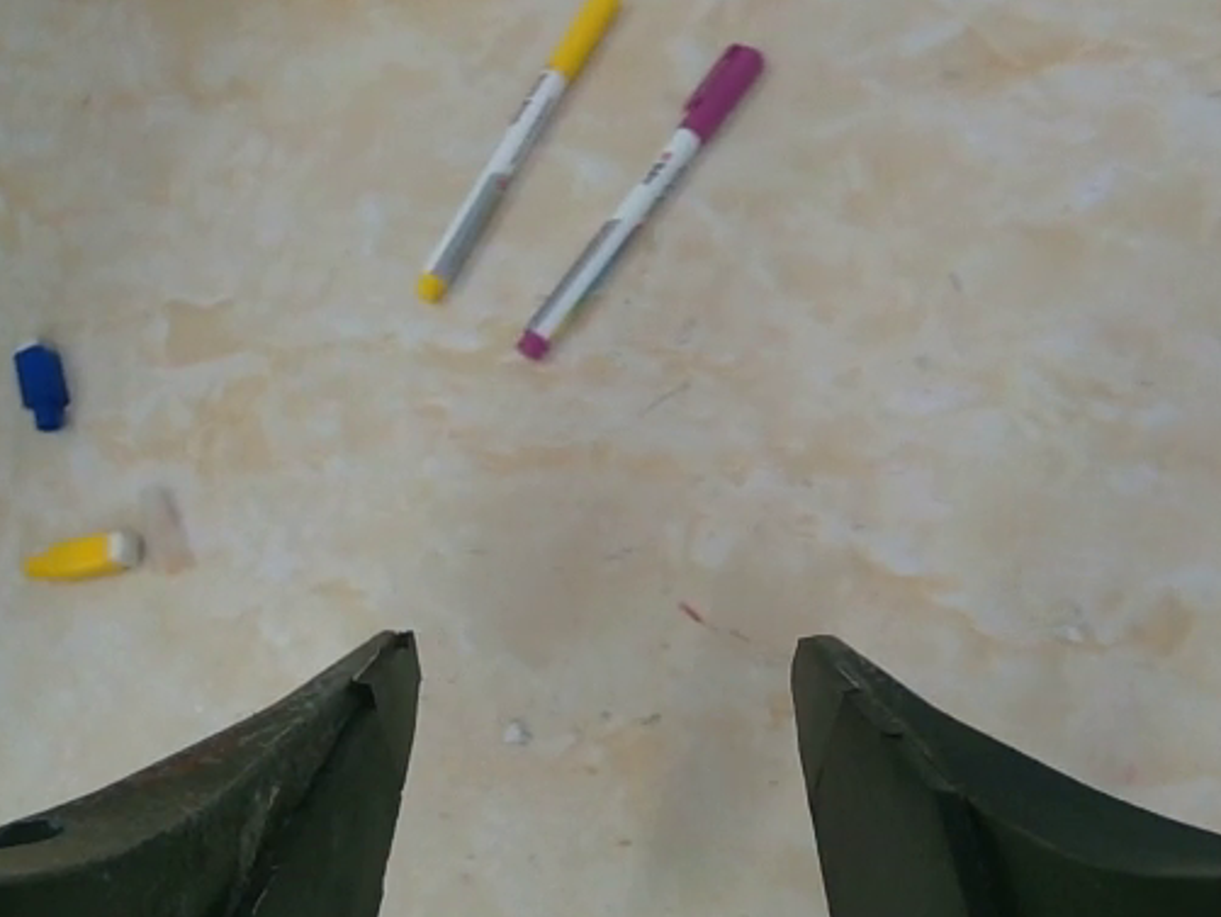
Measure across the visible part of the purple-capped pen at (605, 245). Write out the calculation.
Physical size ~ 14.0 cm
Endpoints: (524, 354), (753, 48)
Size in pixels = sqrt((753 - 524)**2 + (354 - 48)**2) = 382 px
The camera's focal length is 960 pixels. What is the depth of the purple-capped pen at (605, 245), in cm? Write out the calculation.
Distance = focal length * physical size / size in pixels = 960 * 14.0 / 382 = 35.2 cm
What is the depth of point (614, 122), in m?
0.357
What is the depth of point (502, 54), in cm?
37.4
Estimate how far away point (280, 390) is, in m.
0.351
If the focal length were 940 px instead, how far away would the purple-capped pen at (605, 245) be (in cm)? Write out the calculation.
Distance = focal length * physical size / size in pixels = 940 * 14.0 / 382 = 34.5 cm
